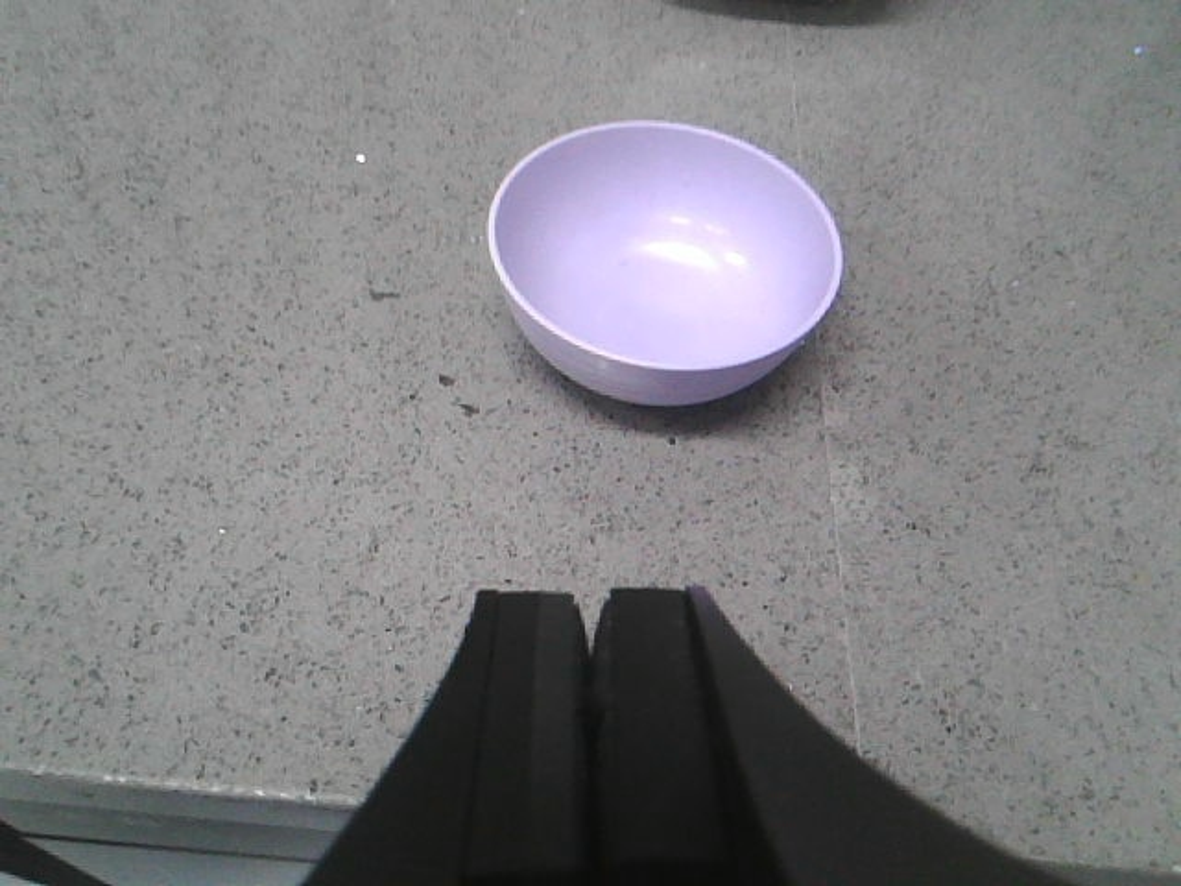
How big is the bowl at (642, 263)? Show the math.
True size ≈ 13.0 cm
Endpoints: (493, 263), (840, 263)
Size in the image = 840 - 493 = 347 px
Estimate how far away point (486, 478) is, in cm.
34.5
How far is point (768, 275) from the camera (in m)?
0.379
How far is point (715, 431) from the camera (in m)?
0.365
